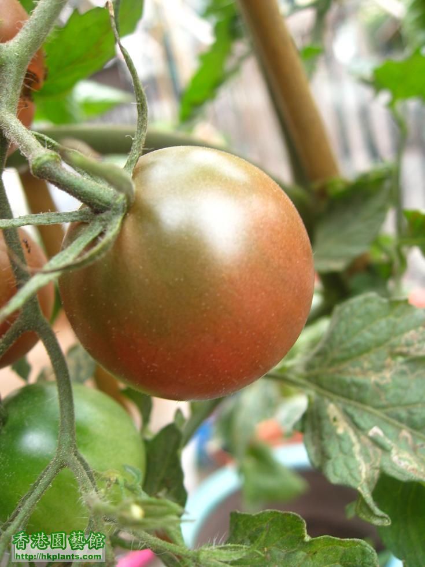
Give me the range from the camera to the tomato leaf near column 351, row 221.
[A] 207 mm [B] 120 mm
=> [A] 207 mm
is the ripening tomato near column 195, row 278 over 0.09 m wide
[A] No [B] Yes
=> [A] No
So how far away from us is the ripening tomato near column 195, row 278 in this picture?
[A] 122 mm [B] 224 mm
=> [A] 122 mm
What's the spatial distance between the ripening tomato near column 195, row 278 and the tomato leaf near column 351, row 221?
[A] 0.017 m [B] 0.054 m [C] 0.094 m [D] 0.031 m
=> [C] 0.094 m
